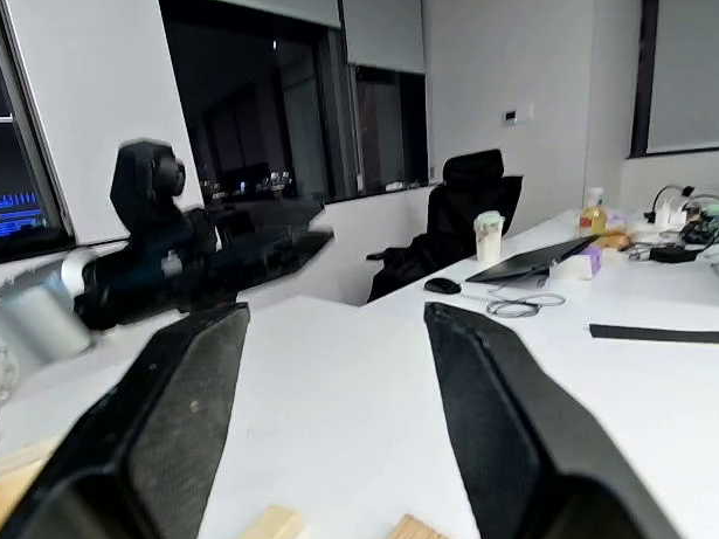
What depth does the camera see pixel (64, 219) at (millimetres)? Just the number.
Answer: 1121
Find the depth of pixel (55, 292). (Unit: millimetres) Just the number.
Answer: 225
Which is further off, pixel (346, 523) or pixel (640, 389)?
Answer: pixel (640, 389)
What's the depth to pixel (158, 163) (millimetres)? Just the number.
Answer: 222
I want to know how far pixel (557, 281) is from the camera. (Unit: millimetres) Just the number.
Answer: 855
